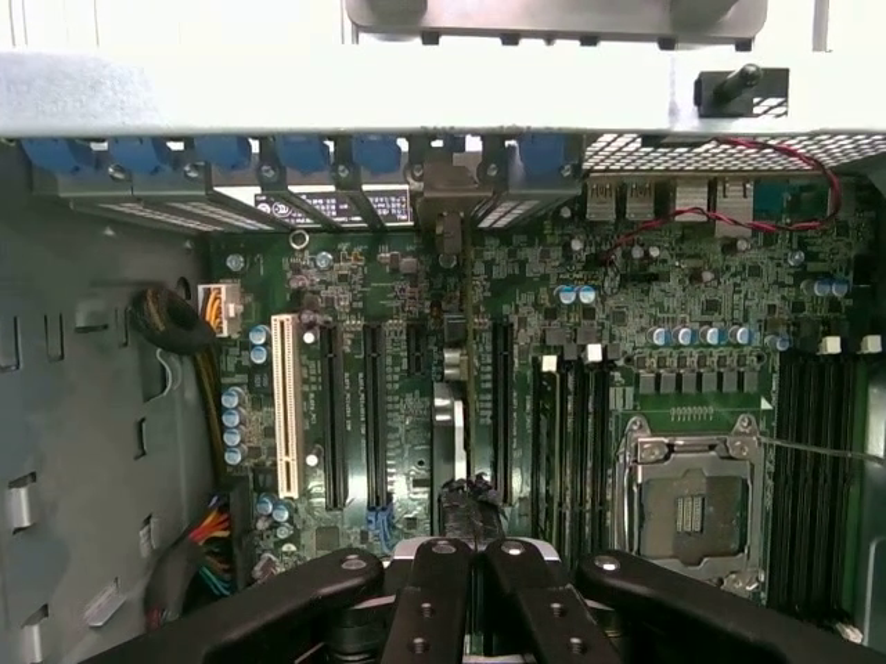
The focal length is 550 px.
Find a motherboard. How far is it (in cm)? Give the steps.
Location: (595, 374)
Endpoints: (226, 391), (860, 391)
Size in the image = 860 - 226 = 634 px
Actual size ≈ 31.1 cm
Distance = focal length × actual size / size in the image = 550 × 31.1 / 634 = 27.0 cm
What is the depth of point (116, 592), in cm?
18.7
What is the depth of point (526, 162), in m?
0.143
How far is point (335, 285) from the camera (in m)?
0.259
